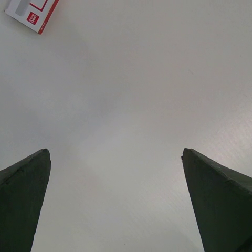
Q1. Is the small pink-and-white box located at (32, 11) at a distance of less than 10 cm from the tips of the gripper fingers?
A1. No

